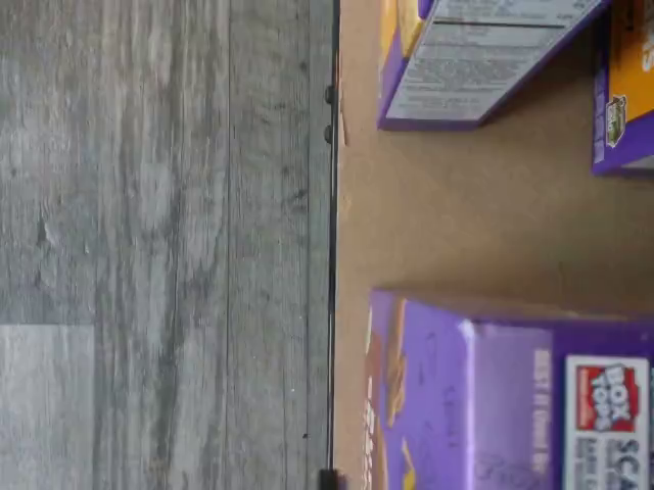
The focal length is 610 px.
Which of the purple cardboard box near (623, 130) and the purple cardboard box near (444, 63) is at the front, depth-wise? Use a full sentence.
Checking the purple cardboard box near (623, 130) against the purple cardboard box near (444, 63), the one with less depth is the purple cardboard box near (444, 63).
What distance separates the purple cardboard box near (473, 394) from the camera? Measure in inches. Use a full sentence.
The distance between the lens and the purple cardboard box near (473, 394) is 3.8 inches.
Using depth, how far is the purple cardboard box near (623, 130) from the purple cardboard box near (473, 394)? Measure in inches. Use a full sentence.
The purple cardboard box near (623, 130) and the purple cardboard box near (473, 394) are 8.3 inches apart.
